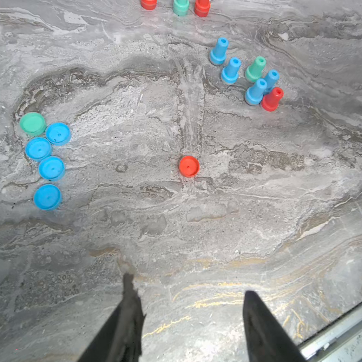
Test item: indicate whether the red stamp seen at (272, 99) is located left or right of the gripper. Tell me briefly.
Right!
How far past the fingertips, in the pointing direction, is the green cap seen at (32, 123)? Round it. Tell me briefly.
21cm in the pointing direction.
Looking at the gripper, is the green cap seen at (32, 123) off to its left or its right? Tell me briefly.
Easy: left.
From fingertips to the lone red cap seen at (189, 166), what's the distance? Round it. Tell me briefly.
22cm.
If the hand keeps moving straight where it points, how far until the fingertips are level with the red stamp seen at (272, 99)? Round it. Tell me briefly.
About 29cm, forward only.
